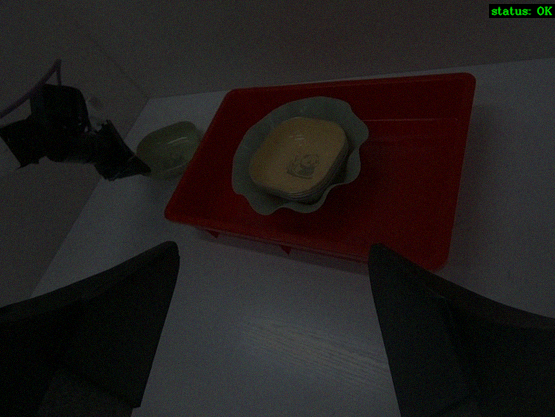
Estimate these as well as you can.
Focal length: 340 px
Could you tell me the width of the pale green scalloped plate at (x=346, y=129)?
0.21m
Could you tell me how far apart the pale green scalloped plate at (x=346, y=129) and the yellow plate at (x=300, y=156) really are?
0.09m
